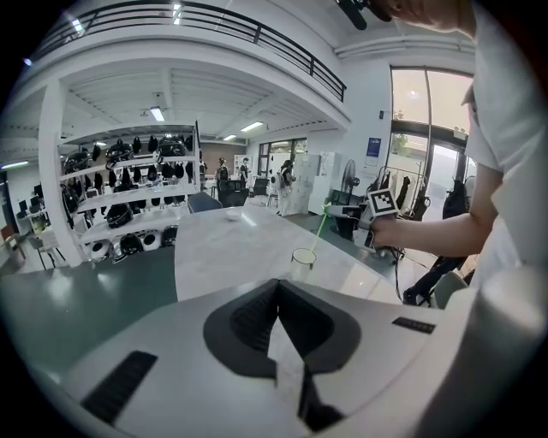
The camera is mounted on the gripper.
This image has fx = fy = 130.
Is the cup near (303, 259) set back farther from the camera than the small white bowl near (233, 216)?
no
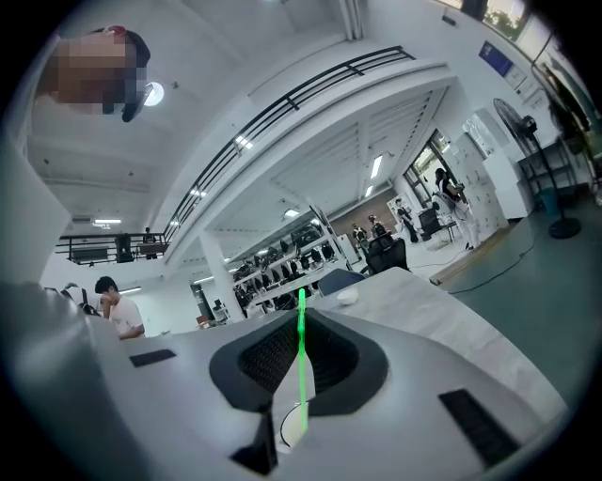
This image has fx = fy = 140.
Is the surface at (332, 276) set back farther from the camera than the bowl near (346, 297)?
yes
